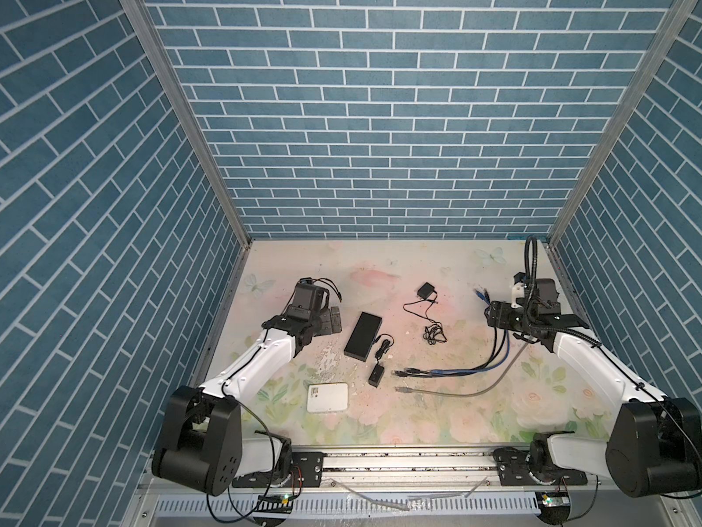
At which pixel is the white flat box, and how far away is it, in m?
(320, 396), 0.844 m
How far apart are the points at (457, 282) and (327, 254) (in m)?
0.49
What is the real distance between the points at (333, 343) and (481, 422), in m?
0.46
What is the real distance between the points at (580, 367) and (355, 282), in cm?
72.4
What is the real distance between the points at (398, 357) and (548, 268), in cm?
66.1
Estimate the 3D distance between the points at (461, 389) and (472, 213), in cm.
62.4
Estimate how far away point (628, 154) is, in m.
0.90
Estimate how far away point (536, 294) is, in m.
0.69
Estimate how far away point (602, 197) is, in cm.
100.7
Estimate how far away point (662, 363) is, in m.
0.78
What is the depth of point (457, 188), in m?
1.10
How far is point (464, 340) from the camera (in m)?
0.98
